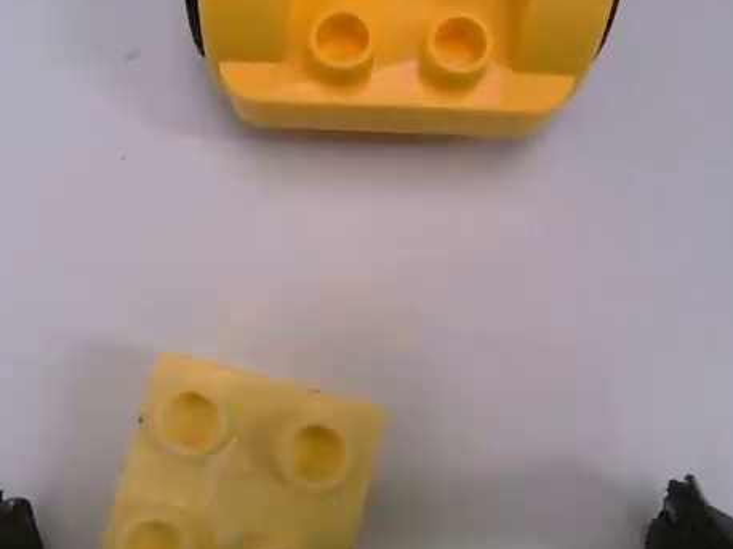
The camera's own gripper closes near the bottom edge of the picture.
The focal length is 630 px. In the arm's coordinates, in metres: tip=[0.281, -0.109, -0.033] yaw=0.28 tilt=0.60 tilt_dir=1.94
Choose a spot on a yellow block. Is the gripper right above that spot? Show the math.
Yellow block: pixel (242, 527)
Spot straight below the gripper: (337, 533)
Error right in the image ≈ -0.011 m
Error up in the image ≈ 0.004 m
Image right, in the arm's axes = (cos(yaw), sin(yaw)) = (cos(0.28), sin(0.28)) = (0.961, 0.276)
Image up, in the arm's axes = (-sin(yaw), cos(yaw)) = (-0.276, 0.961)
Move = error right · image right + error up · image up = -0.011 · (0.961, 0.276) + 0.004 · (-0.276, 0.961) = (-0.012, 0.001) m
Goal = tip + move = (0.281, -0.109) + (-0.012, 0.001) = (0.269, -0.108) m
Distance to move = √((-0.012)² + 0.001²) = 0.012 m
Lined up (within 0.02 m)? 0.012 < 0.02, so yes
